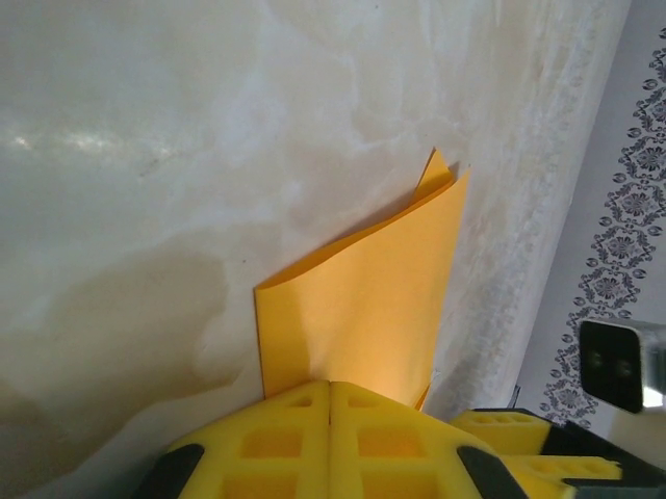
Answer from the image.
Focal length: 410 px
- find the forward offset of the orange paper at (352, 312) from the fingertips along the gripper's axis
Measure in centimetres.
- 1.6 centimetres.
